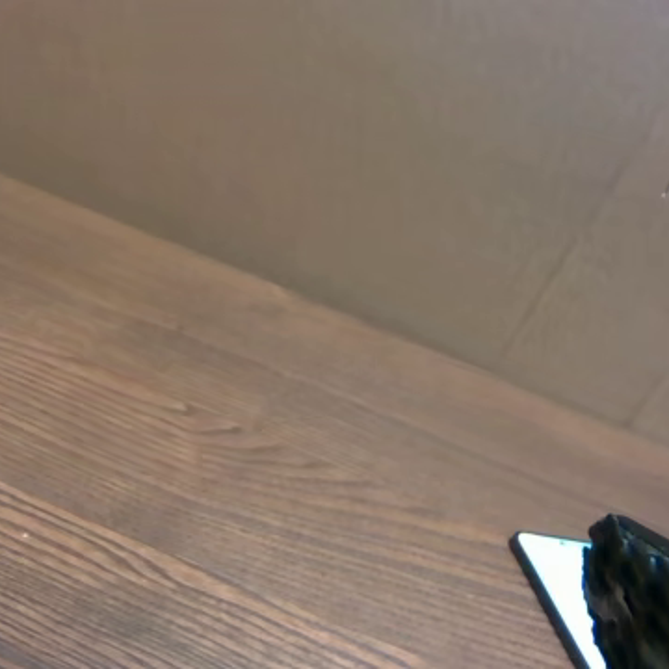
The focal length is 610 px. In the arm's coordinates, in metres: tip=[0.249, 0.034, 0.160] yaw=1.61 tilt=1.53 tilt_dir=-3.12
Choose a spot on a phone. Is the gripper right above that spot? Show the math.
Phone: pixel (549, 556)
Going straight down, the gripper lands: below the picture
Gap right in the picture ≈ 0.252 m
Gap up in the picture ≈ 0.200 m
Picture right, in the arm's axes = (cos(yaw), sin(yaw)) = (cos(1.61), sin(1.61)) = (-0.039, 0.999)
Picture up, in the arm's axes = (-sin(yaw), cos(yaw)) = (-0.999, -0.039)
Move = gap right × picture right + gap up × picture up = 0.252 × (-0.039, 0.999) + 0.200 × (-0.999, -0.039) = (-0.210, 0.244) m
New position = tip + move = (0.249, 0.034) + (-0.210, 0.244) = (0.039, 0.278) m
Length of the move = √((-0.210)² + 0.244²) = 0.322 m
Lined up (within 0.02 m)? 0.322 ≥ 0.02, so no
